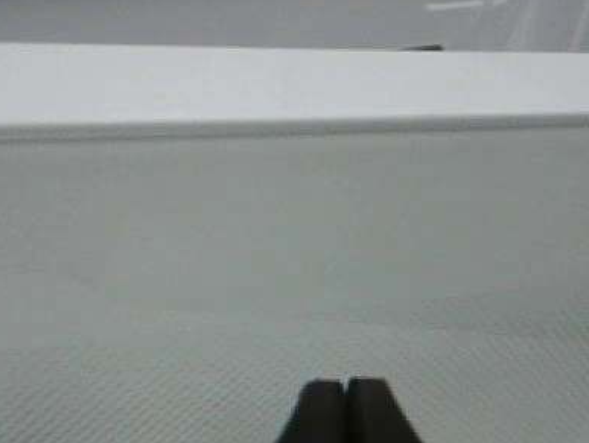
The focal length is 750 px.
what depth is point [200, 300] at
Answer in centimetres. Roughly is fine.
12
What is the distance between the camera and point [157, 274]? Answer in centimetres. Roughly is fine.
12
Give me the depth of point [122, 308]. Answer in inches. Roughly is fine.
5
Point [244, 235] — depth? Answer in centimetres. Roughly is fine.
12
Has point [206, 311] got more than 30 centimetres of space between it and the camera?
no
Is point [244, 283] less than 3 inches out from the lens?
no
